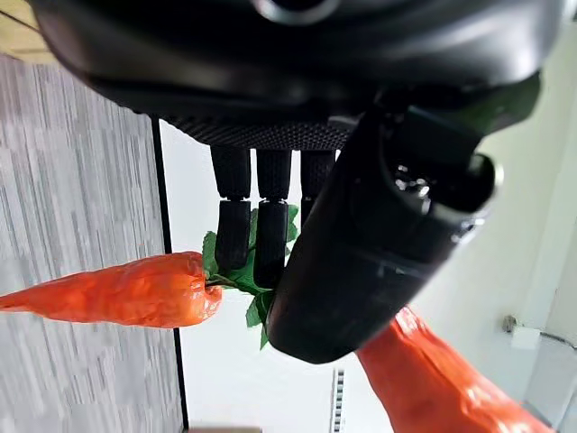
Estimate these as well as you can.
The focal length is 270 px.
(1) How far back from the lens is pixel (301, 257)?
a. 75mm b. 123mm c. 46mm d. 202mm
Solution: a. 75mm
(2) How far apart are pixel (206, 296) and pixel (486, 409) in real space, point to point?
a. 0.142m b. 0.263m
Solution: a. 0.142m
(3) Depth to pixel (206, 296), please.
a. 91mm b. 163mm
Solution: b. 163mm
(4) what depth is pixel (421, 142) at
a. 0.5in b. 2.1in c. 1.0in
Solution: b. 2.1in
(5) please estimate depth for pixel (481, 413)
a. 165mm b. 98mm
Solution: b. 98mm
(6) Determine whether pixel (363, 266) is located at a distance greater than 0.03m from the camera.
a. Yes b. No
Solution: a. Yes
